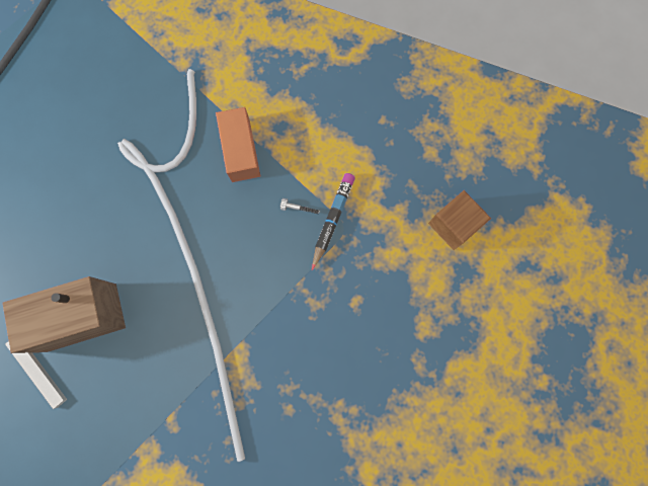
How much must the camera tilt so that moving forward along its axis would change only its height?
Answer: approx. 12°
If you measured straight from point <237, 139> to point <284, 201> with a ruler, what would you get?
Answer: approx. 6.3 cm
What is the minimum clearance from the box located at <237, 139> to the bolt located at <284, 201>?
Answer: approx. 2.8 cm
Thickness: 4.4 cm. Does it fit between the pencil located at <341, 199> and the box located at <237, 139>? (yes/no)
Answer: yes
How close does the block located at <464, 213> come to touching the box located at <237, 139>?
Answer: approx. 14.4 cm
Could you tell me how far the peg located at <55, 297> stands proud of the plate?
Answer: approx. 1.3 cm
